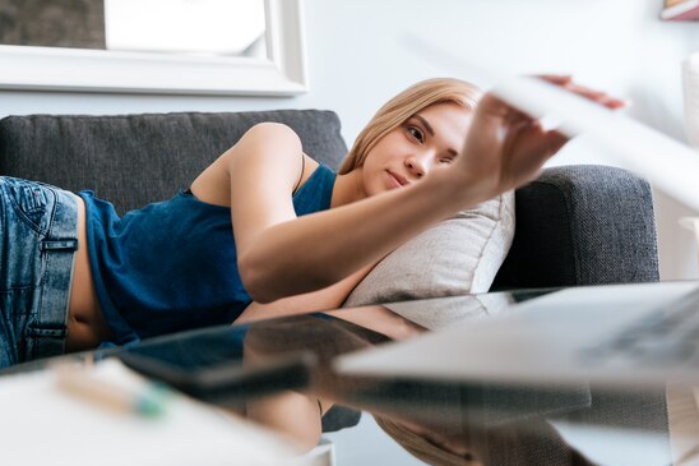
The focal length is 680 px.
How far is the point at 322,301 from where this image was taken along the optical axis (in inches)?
42.1

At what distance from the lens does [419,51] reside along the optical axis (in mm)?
563

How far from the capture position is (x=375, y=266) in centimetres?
114

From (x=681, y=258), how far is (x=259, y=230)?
6.92ft

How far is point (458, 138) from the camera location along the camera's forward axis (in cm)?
109

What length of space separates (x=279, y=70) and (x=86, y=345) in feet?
3.42

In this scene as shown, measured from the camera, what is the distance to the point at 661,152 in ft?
1.43

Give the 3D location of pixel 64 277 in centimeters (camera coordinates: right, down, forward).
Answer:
(-45, 7, 110)

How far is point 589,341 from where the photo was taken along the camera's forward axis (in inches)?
12.1

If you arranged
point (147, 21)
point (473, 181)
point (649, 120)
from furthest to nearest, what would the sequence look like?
point (649, 120) > point (147, 21) > point (473, 181)

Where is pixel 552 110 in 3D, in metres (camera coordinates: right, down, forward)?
(0.13, -0.08, 0.44)

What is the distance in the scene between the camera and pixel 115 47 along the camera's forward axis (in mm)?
1753

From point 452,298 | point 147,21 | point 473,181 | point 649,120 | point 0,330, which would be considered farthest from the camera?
point 649,120

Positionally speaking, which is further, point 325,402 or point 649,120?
point 649,120

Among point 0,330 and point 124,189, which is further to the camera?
point 124,189

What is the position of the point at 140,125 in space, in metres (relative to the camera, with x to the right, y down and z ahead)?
(-0.47, -0.24, 1.56)

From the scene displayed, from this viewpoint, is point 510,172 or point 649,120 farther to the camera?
point 649,120

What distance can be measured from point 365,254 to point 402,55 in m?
1.54

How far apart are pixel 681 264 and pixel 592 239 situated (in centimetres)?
156

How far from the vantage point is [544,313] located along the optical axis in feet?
1.39

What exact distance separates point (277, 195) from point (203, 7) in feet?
3.79

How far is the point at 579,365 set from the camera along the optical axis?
0.26 metres

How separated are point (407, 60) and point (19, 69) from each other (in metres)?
1.09
